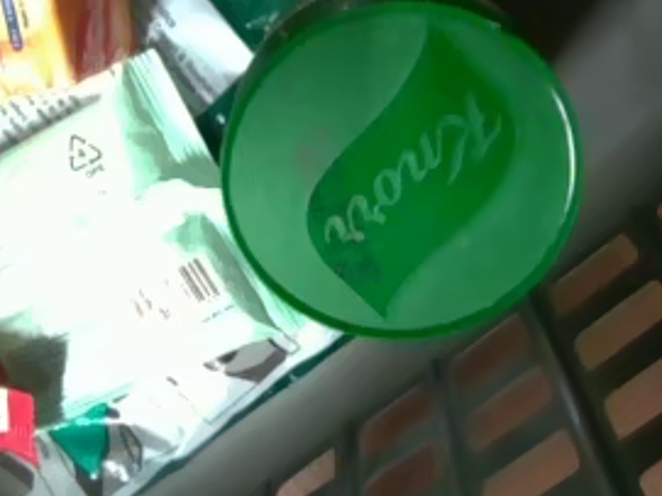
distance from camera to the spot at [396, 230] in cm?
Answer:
14.8 cm
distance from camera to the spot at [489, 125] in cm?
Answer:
13.9 cm
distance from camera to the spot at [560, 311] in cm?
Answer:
21.4 cm
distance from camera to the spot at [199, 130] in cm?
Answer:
21.1 cm
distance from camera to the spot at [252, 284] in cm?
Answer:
22.3 cm
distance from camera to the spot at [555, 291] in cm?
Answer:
22.1 cm
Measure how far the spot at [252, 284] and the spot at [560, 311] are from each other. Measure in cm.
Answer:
8.3 cm
